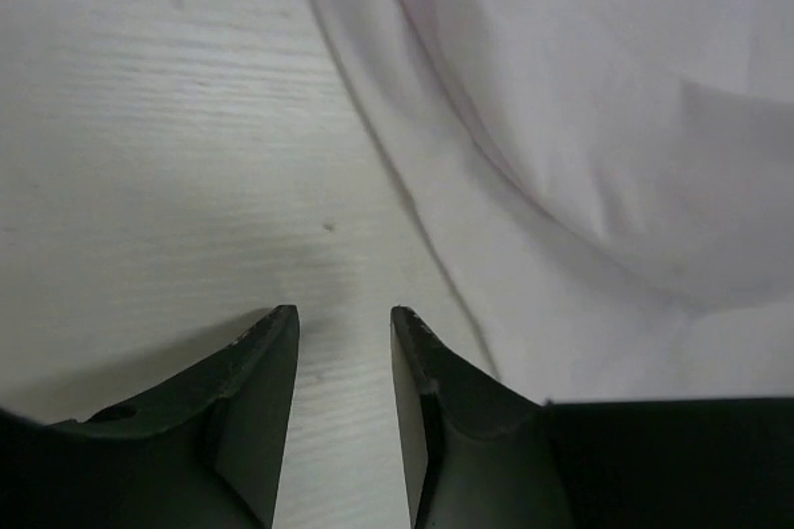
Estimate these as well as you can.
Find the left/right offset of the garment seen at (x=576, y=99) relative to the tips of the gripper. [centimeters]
Right 9.4cm.
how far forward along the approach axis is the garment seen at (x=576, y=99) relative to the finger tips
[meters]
0.103m.
